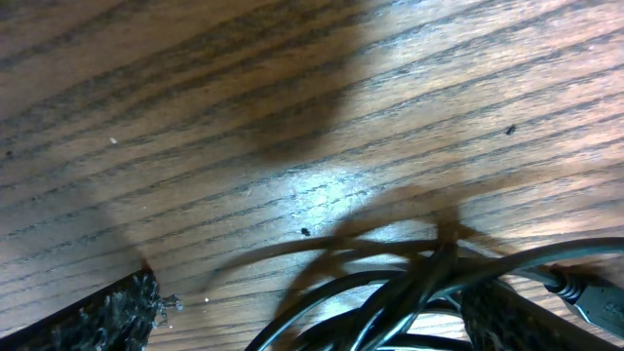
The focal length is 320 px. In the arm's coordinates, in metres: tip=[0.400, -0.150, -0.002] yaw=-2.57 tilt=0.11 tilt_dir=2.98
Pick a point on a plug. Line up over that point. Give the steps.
Plug: pixel (592, 296)
Spot straight below the gripper: (308, 273)
Gap right in the picture ≈ 0.096 m
Gap up in the picture ≈ -0.011 m
Picture right, in the arm's axes = (cos(yaw), sin(yaw)) = (cos(-2.57), sin(-2.57)) = (-0.841, -0.541)
Picture up, in the arm's axes = (-sin(yaw), cos(yaw)) = (0.541, -0.841)
Move = gap right × picture right + gap up × picture up = 0.096 × (-0.841, -0.541) + (-0.011) × (0.541, -0.841) = (-0.087, -0.043) m
Goal = tip + move = (0.400, -0.150) + (-0.087, -0.043) = (0.313, -0.193) m
Distance to move = √((-0.087)² + (-0.043)²) = 0.097 m
Lined up before moving (within 0.02 m)? 0.097 ≥ 0.02, so no
